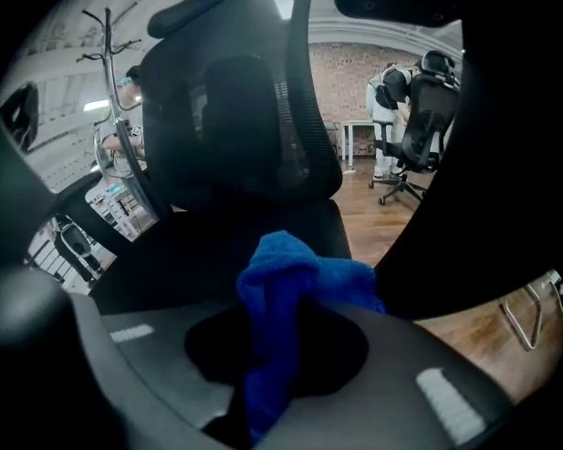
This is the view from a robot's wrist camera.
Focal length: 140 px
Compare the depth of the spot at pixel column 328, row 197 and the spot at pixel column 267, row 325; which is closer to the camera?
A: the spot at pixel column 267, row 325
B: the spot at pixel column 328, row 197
A
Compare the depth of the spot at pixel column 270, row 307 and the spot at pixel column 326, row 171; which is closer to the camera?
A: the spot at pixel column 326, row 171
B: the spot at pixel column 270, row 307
B
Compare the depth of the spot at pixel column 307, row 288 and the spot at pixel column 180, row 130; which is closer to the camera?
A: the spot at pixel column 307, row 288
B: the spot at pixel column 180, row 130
A
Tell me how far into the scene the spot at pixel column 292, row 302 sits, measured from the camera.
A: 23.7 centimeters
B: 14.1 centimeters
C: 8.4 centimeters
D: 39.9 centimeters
C
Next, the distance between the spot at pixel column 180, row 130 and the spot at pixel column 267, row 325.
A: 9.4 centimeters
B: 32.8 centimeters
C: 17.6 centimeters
B
